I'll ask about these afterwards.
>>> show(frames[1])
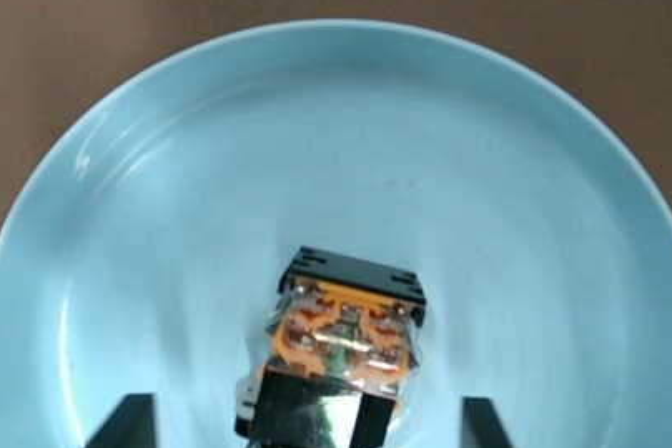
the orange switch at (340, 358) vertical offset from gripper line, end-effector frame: 2.7 centimeters up
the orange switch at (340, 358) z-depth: 14.8 centimeters
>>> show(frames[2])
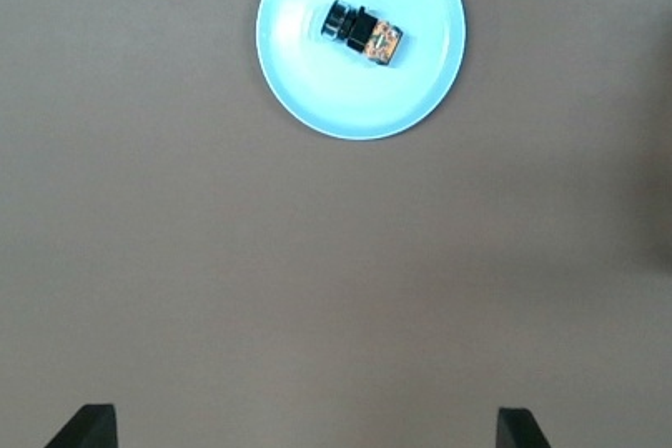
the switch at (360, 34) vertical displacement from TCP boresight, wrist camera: 16.9 centimeters up
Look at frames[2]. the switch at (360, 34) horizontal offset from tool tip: 2.0 centimeters right
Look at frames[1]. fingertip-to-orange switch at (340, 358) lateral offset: 0.9 centimeters right
